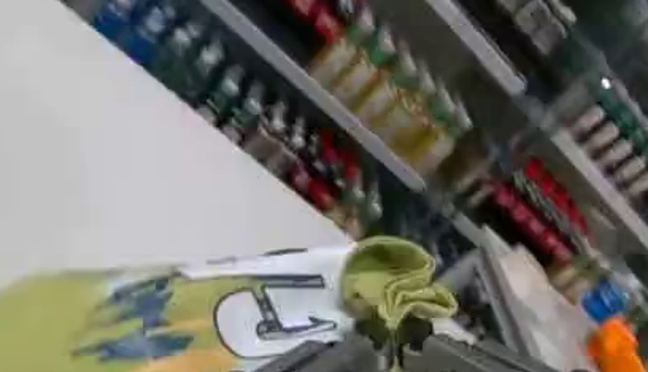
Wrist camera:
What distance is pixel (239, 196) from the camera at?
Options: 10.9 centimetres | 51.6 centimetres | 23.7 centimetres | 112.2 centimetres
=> 51.6 centimetres
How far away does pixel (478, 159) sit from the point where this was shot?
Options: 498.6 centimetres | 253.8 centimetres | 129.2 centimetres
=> 129.2 centimetres
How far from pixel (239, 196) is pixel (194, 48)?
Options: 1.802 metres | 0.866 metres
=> 0.866 metres
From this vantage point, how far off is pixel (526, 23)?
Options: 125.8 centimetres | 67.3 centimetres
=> 125.8 centimetres
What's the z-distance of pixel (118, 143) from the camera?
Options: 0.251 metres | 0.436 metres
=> 0.436 metres
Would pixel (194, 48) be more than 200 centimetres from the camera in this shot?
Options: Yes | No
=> No
